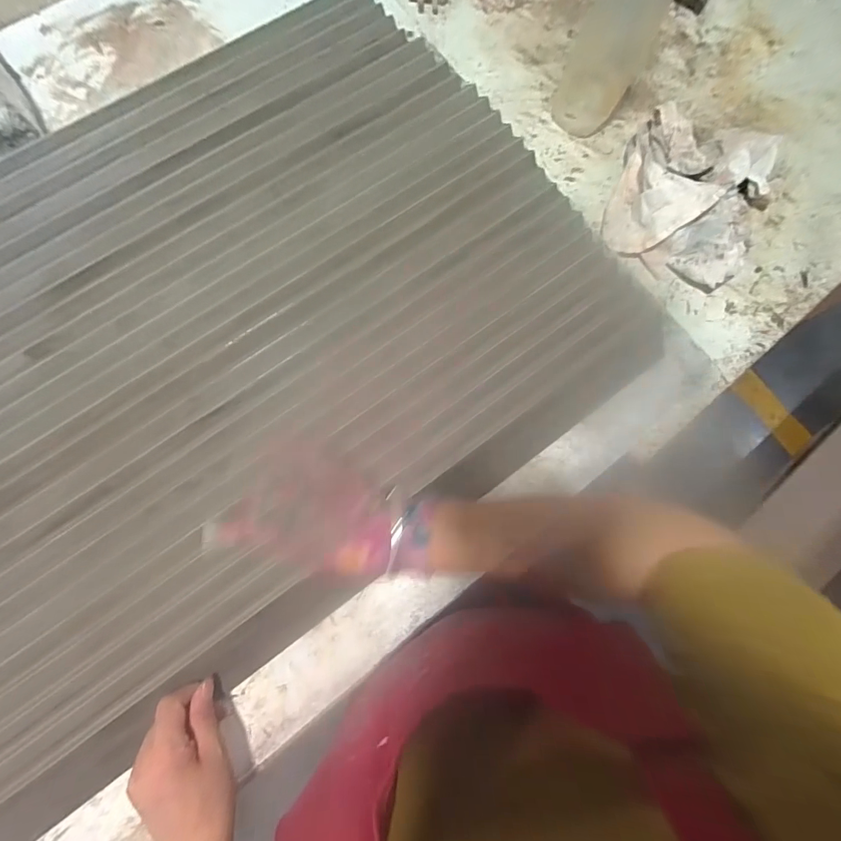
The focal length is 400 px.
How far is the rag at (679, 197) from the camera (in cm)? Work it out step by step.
Opposite edges: (752, 131), (699, 291)
True size ~ 20.0 cm
Size in the image = sqrt((752 - 699)**2 + (291 - 131)**2) = 169 px
Depth = focal length * true size / size in the image = 400 * 20.0 / 169 = 47.3 cm
